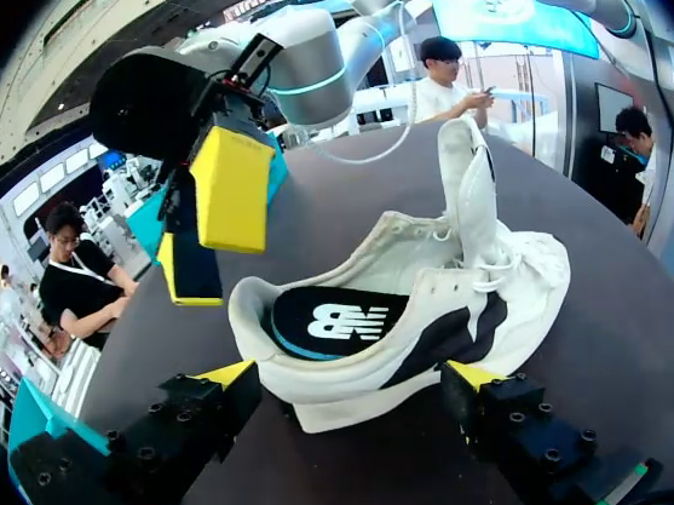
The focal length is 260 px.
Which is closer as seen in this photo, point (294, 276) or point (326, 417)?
point (326, 417)

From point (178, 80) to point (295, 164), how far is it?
71.8cm

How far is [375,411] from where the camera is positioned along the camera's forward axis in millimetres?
156

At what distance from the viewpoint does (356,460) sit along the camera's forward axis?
0.456ft

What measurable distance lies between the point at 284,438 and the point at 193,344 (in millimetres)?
185

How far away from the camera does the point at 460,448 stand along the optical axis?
12.4cm

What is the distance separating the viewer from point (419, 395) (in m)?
0.169

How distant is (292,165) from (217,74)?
28.08 inches

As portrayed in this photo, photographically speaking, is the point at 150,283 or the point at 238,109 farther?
the point at 150,283

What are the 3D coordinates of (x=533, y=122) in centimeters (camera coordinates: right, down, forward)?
(144.0, -101.1, 131.6)

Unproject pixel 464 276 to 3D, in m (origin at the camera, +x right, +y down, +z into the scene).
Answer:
(0.071, 0.013, 0.130)

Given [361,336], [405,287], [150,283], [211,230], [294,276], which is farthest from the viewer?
[150,283]

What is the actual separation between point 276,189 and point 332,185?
15.8 centimetres

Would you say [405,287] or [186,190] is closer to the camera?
[186,190]

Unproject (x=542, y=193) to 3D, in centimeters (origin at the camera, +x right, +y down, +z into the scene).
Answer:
(35.2, -11.0, 32.9)

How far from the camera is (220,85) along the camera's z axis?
104mm

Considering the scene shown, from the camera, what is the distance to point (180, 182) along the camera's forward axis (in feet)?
0.429

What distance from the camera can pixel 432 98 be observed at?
3.841 ft

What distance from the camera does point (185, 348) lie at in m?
0.274

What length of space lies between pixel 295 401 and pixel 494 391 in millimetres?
120

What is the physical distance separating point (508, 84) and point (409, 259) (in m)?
4.116

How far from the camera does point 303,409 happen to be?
163 mm

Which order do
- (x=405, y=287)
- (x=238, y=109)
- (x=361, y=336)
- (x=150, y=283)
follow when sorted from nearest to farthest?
(x=238, y=109) < (x=361, y=336) < (x=405, y=287) < (x=150, y=283)
